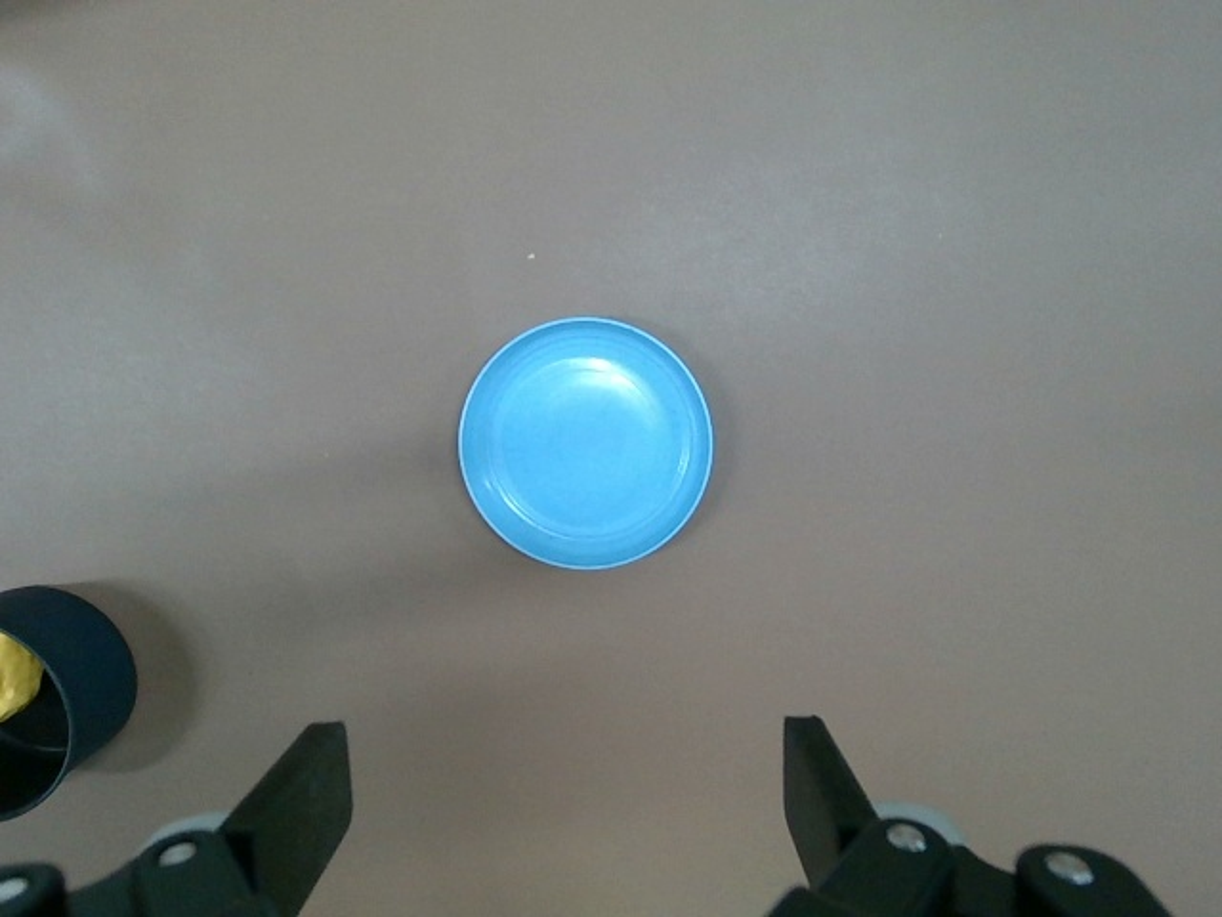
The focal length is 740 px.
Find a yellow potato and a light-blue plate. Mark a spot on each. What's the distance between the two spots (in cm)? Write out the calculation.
Yellow potato: pixel (20, 663), depth ~ 59.5 cm
Light-blue plate: pixel (587, 428), depth ~ 58.4 cm
Gap across the image ~ 49.9 cm
Depth gap = 59.5 - 58.4 = 1.1 cm
Total distance = sqrt(gap across the image**2 + depth gap**2) = sqrt(49.9**2 + 1.1**2) = 49.9 cm
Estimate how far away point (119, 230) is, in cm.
57.7
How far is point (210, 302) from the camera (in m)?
0.584
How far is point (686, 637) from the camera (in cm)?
61.5
